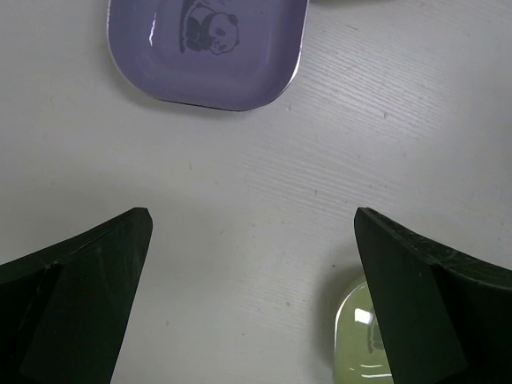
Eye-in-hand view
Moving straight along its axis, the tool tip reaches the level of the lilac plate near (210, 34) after 0.189 m.
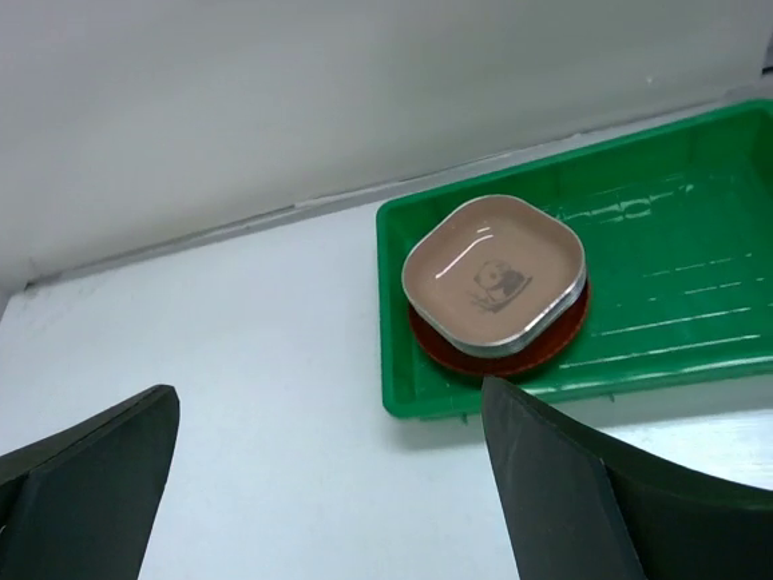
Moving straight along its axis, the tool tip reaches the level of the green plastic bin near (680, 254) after 0.267 m.
